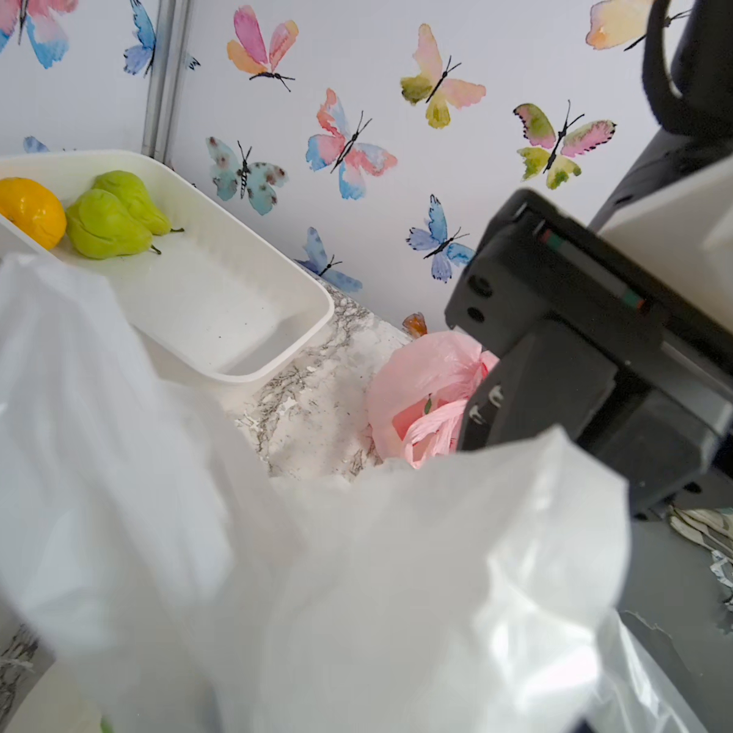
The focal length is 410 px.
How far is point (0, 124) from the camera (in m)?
0.474
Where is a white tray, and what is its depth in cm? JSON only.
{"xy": [222, 303], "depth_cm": 55.1}
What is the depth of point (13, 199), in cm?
40.4
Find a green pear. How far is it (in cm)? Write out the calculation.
Pixel: (104, 230)
Edges: (82, 254), (127, 209)
Span in pixels = sqrt((127 - 82)^2 + (254 - 209)^2) = 64 px
Real span ≈ 6.9 cm
Depth = focal length * real span / span in pixels = 410 * 6.9 / 64 = 44.2 cm
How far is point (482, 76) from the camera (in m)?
0.589
